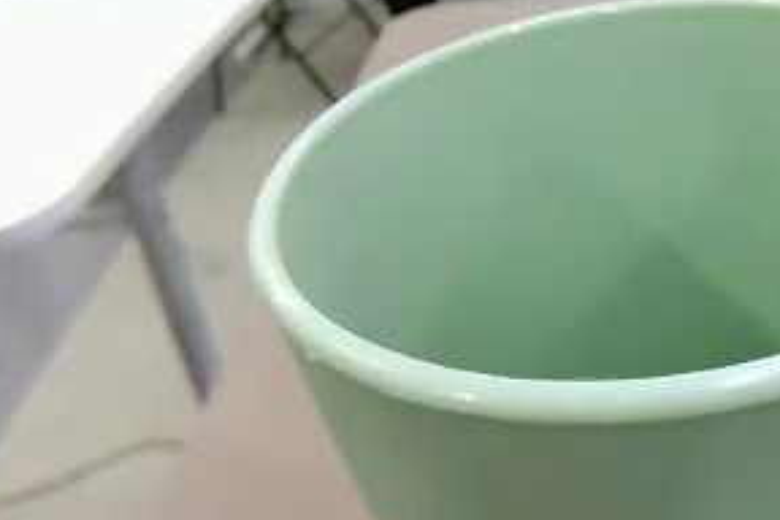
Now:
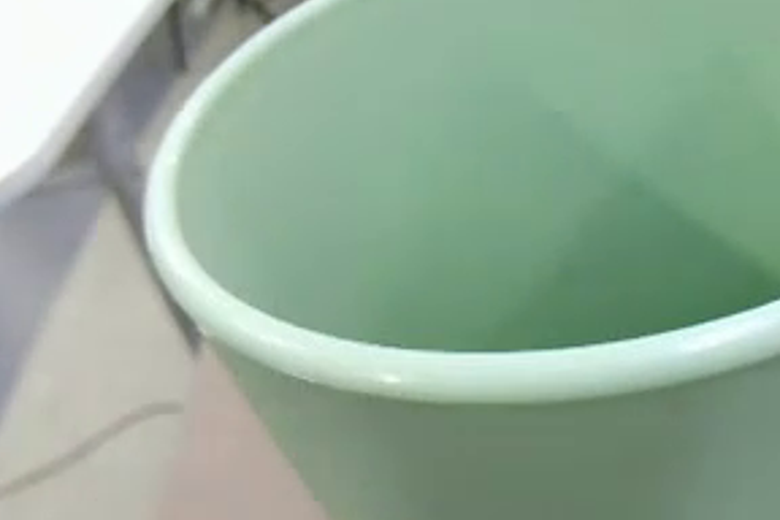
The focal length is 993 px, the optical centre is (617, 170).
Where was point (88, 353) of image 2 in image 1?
[94, 381]
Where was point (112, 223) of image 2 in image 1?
[131, 264]
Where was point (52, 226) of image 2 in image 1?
[72, 251]
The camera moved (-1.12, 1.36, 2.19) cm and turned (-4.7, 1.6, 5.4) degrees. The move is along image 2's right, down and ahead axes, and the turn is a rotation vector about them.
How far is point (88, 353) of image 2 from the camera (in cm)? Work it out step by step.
In image 1: (94, 381)
Lens distortion: too large to triangulate
Depth ≈ 157.9 cm
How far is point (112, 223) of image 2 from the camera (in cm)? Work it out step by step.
In image 1: (131, 264)
Lens distortion: too large to triangulate
Depth ≈ 192.5 cm
